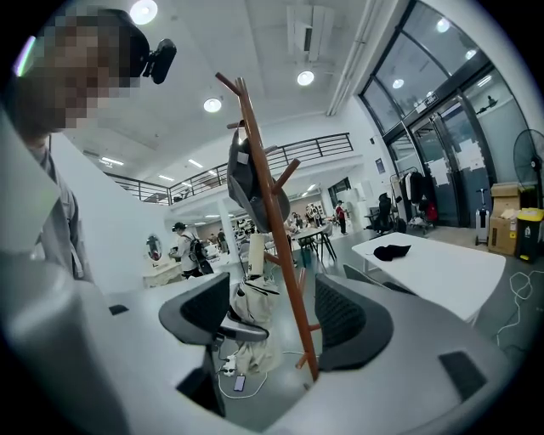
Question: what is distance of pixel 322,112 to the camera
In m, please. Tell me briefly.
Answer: Roughly 4.00 m from the viewpoint.

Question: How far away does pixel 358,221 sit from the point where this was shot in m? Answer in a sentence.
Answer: Pixel 358,221 sits about 3.99 m away.

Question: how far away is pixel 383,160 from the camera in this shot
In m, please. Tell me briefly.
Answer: Depth: 2.88 m.

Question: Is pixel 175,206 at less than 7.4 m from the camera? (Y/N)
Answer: Y.

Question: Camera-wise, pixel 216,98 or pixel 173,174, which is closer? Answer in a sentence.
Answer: Pixel 216,98 is closer to the camera.

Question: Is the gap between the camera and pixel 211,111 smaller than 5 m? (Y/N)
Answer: Y.

